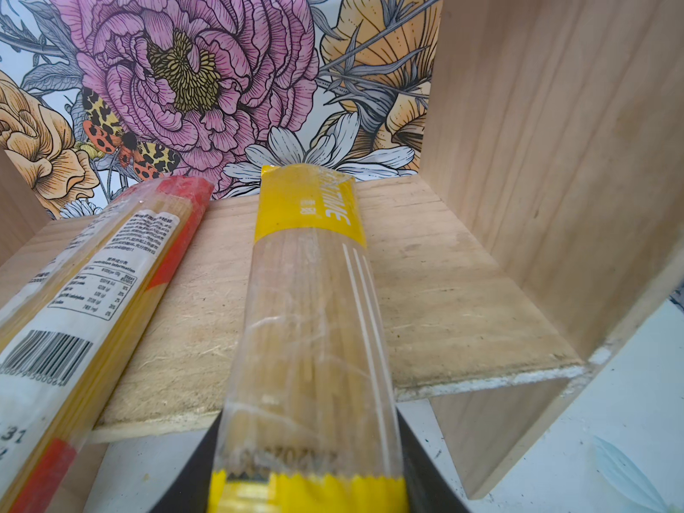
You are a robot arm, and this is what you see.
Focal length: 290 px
red-ended pack (x, y): (86, 284)
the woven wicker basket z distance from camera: no woven wicker basket in view
